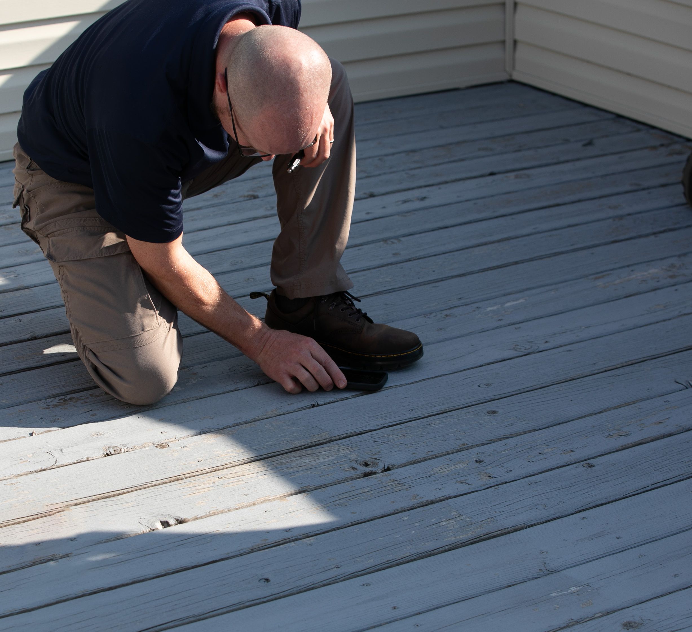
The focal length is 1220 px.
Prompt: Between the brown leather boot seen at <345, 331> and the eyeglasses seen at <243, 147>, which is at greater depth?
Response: The brown leather boot.

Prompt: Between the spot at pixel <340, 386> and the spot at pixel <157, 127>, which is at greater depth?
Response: The spot at pixel <340, 386>.

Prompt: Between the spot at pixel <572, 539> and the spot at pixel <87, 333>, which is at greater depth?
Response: The spot at pixel <87, 333>.

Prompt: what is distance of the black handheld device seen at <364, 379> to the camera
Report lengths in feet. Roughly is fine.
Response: Approx. 7 feet.

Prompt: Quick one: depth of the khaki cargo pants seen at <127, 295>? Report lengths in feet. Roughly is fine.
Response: Approx. 7 feet.

